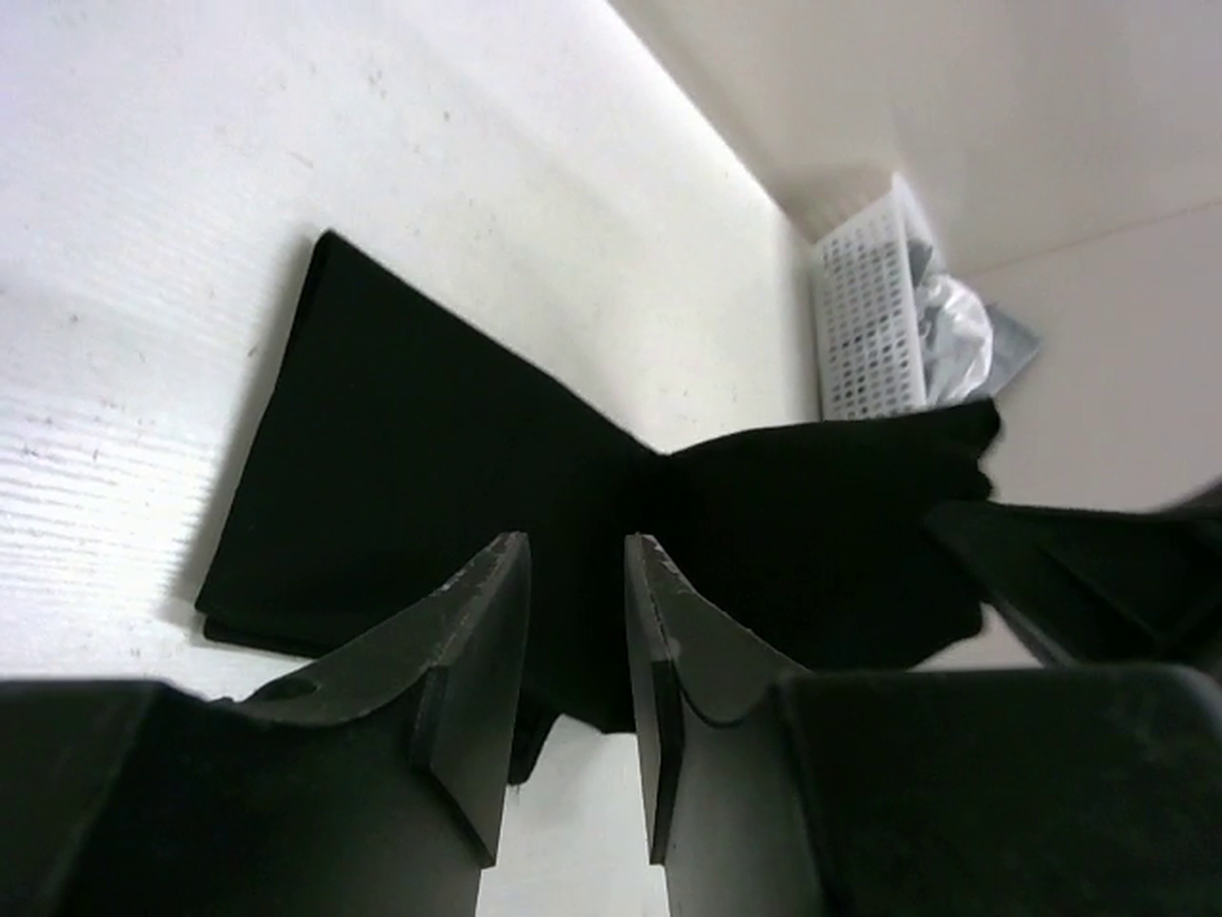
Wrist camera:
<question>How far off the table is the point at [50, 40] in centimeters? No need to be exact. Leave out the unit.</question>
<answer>0</answer>
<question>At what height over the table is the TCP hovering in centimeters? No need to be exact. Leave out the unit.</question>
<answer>15</answer>
